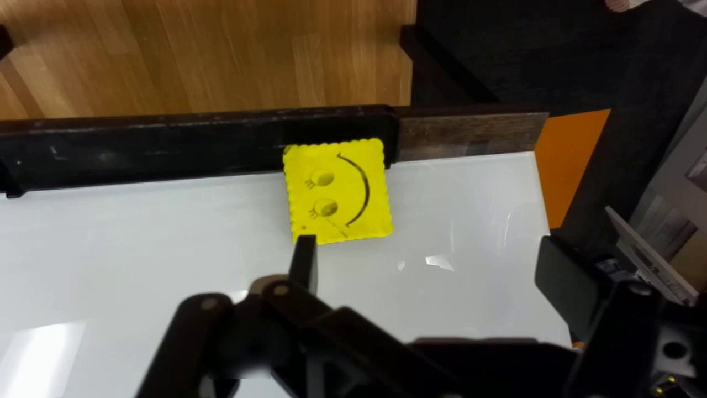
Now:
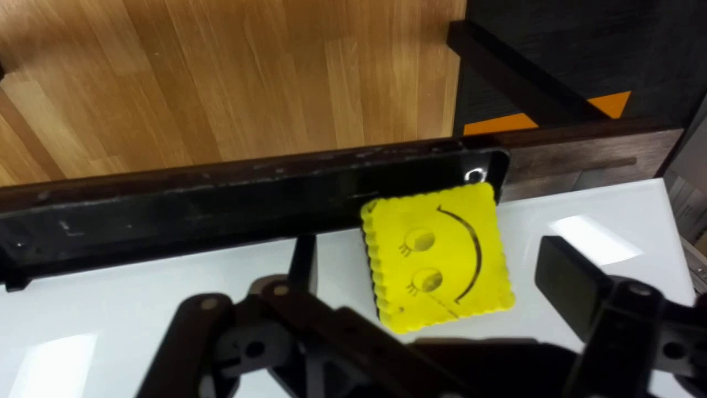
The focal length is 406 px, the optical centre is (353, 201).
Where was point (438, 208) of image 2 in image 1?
[338, 154]
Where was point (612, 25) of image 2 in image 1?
[593, 45]
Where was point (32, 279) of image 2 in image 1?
[27, 191]
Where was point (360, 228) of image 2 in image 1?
[282, 169]
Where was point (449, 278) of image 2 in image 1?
[342, 207]
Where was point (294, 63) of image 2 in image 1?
[265, 53]
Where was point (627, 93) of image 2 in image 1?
[608, 111]
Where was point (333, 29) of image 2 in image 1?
[299, 26]
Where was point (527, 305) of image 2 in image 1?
[414, 241]
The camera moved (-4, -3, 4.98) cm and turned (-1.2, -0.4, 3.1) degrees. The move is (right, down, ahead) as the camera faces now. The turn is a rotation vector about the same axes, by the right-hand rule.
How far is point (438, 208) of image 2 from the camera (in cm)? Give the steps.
In image 1: (338, 154)
Lens distortion: small
With the camera's turn undone = (338, 154) rotated by (1.2, 0.4, -3.1) degrees = (338, 146)
Disparity in x = 338 - 438 = -100 px
Pixels from centre = 338 - 353 = -15 px
Depth = (focal length * move right - pixels from centre * move ahead) / disparity = (406 * (-4) - (-15) * 4.98) / (-100) = (-1624 - (-74.7)) / (-100) = -1549.3 / (-100) = 15.5 cm
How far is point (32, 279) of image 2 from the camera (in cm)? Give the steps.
In image 1: (27, 191)
Lens distortion: small
With the camera's turn undone = (27, 191) rotated by (1.2, 0.4, -3.1) degrees = (31, 200)
Disparity in y = 200 - 279 = -79 px
Pixels from centre = 200 - 201 = -1 px
Depth = (focal length * move down - pixels from centre * move ahead) / disparity = (406 * (-3) - (-1) * 4.98) / (-79) = (-1218 - (-4.98)) / (-79) = -1213.02 / (-79) = 15.4 cm
